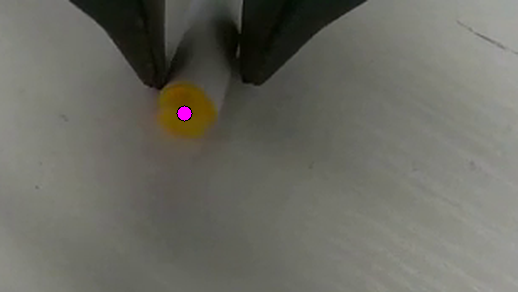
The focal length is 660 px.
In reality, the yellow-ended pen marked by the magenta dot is 0.5 in wide.
